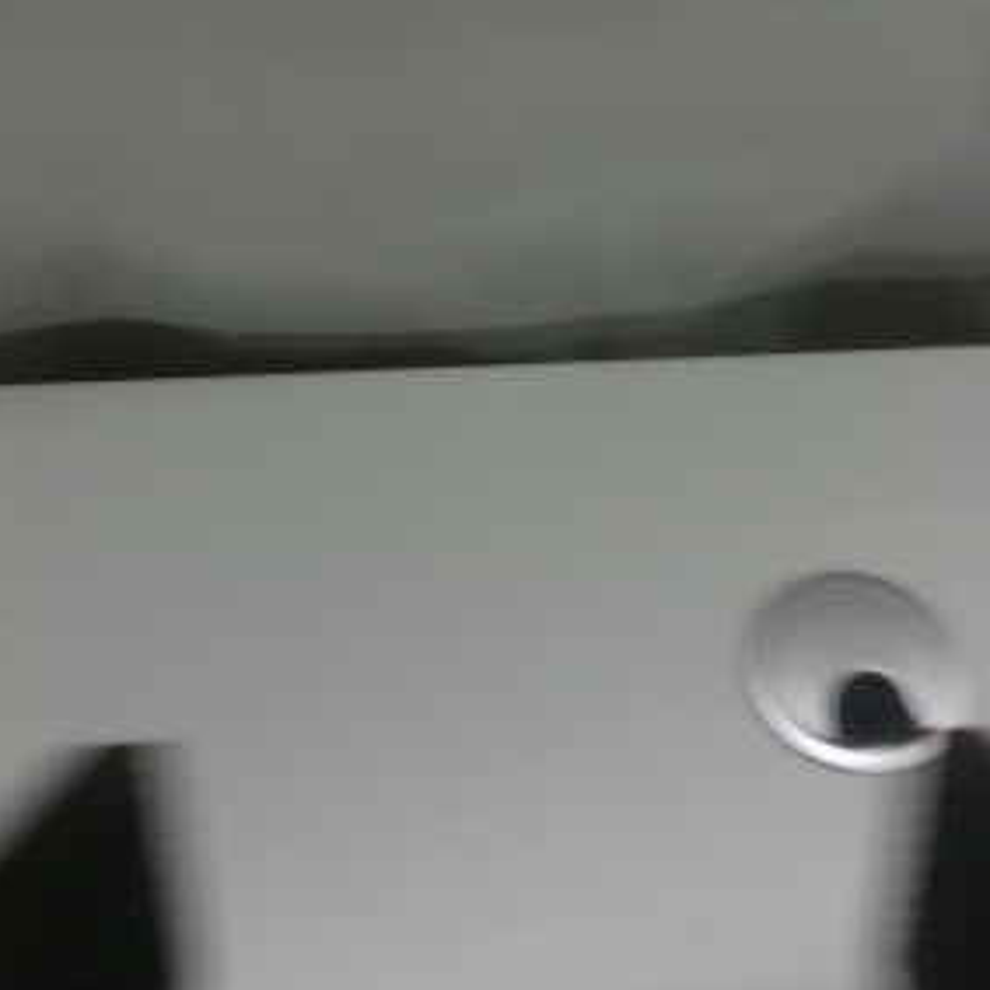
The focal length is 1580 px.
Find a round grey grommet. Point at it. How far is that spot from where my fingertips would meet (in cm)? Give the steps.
Where the fingertips would meet: pixel (564, 861), depth ≈ 11.9 cm
Round grey grommet: pixel (851, 673), depth ≈ 41.4 cm
Ahead = object depth - fingertip depth = 41.4 - 11.9 = 29.5 cm
Right of the fingertips ≈ 9.3 cm
Down from the fingertips ≈ 3.0 cm
Straight-line distance = √(ahead² + right² + down²) = √(29.5² + 9.3² + 3.0²) = 31.1 cm
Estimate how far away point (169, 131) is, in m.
0.398
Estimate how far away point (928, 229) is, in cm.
49.3
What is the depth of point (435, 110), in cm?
40.7
